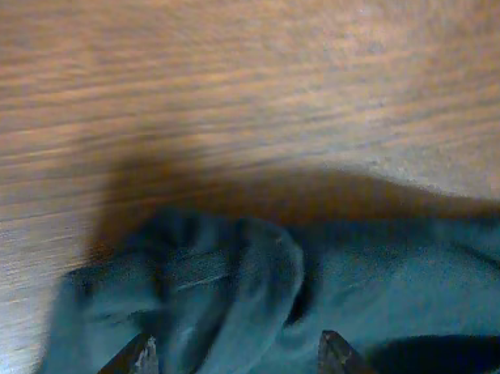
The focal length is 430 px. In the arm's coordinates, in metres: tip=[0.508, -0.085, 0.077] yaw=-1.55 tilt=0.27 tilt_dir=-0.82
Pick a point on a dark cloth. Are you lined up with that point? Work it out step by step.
Dark cloth: at (494, 309)
Spot straight below the gripper: (207, 263)
Offset right in the image ≈ 0.140 m
Offset up in the image ≈ -0.045 m
Image right, in the arm's axes = (cos(yaw), sin(yaw)) = (cos(-1.55), sin(-1.55)) = (0.021, -1.000)
Image up, in the arm's axes = (-sin(yaw), cos(yaw)) = (1.000, 0.021)
Move = offset right * image right + offset up * image up = 0.140 * (0.021, -1.000) + (-0.045) * (1.000, 0.021) = (-0.042, -0.141) m
Goal = tip + move = (0.508, -0.085) + (-0.042, -0.141) = (0.466, -0.226) m
Length of the move = sqrt((-0.042)^2 + (-0.141)^2) = 0.147 m
Lined up (within 0.02 m)? 0.147 >= 0.02, so no
